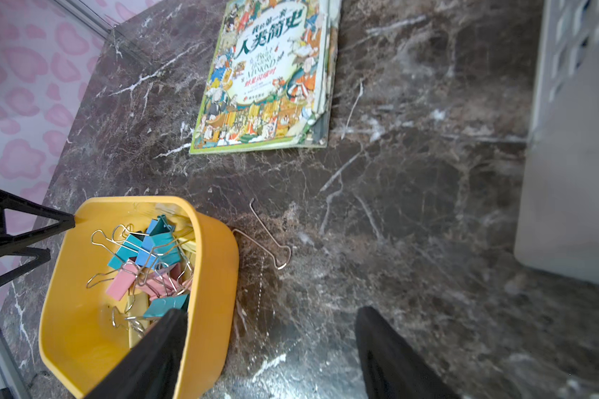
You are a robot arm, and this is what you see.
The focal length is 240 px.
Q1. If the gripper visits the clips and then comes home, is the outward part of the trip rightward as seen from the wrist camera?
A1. no

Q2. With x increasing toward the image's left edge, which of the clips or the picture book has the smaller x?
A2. the picture book

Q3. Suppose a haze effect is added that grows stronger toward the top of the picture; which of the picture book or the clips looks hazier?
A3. the picture book

